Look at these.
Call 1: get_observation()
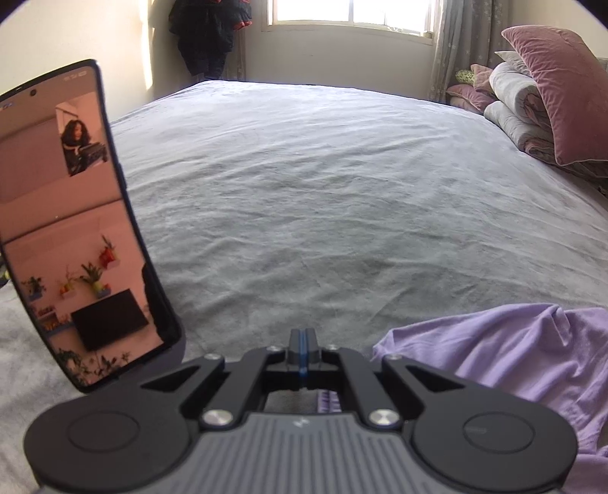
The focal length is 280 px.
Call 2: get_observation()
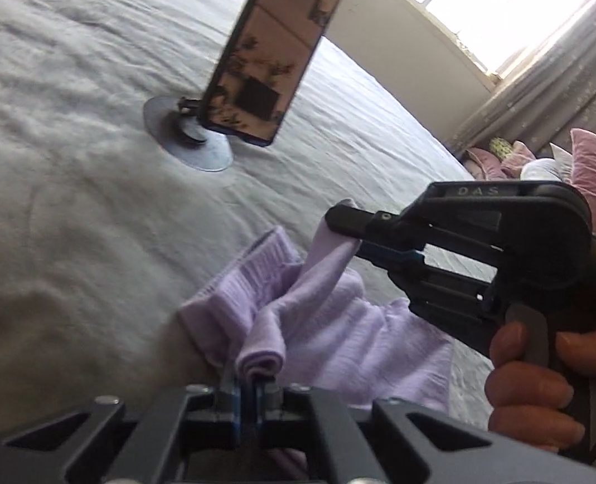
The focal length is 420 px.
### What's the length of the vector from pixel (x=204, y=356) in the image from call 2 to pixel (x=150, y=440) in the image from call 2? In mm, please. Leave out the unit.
120

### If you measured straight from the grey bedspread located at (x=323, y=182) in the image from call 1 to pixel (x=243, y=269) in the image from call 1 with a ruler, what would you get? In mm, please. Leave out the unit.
188

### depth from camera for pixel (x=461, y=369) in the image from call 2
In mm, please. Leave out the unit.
391

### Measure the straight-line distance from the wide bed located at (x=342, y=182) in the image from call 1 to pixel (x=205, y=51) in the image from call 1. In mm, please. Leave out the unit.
2156

